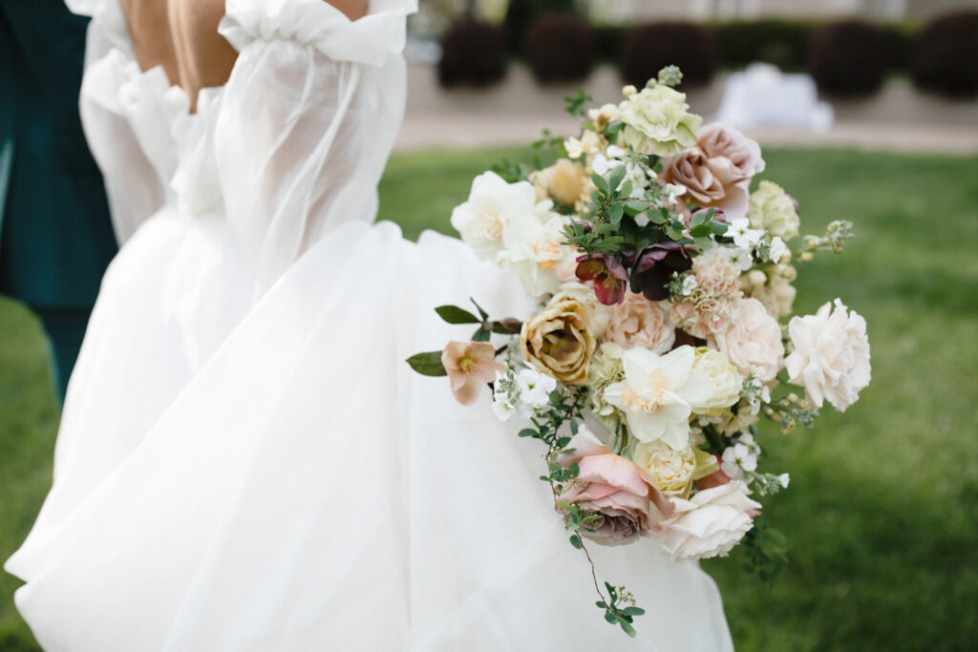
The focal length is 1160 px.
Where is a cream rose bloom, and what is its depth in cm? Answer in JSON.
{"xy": [829, 356], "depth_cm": 93.2}
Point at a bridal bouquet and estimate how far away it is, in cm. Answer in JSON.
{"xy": [650, 328], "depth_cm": 96.0}
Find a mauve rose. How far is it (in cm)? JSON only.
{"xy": [611, 493], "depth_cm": 88.7}
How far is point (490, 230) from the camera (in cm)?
99.2
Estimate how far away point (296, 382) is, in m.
0.981
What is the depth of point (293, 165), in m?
1.026
